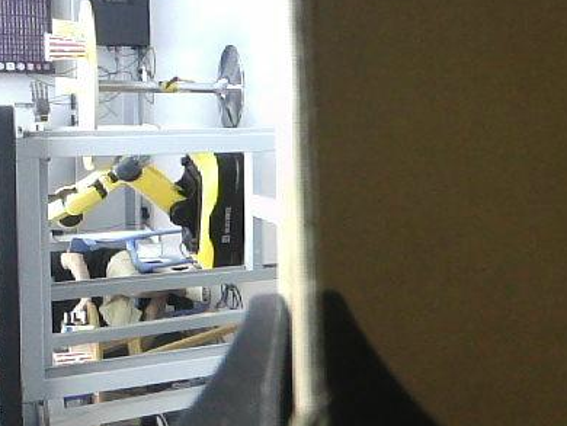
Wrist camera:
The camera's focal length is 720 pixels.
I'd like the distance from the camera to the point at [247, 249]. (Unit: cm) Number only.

364.6

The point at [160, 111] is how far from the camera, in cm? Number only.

551.8

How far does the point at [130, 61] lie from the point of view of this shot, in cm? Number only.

619.3

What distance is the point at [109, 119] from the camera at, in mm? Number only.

6254

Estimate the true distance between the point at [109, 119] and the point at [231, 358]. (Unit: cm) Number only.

639.5

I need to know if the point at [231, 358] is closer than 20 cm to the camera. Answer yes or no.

yes

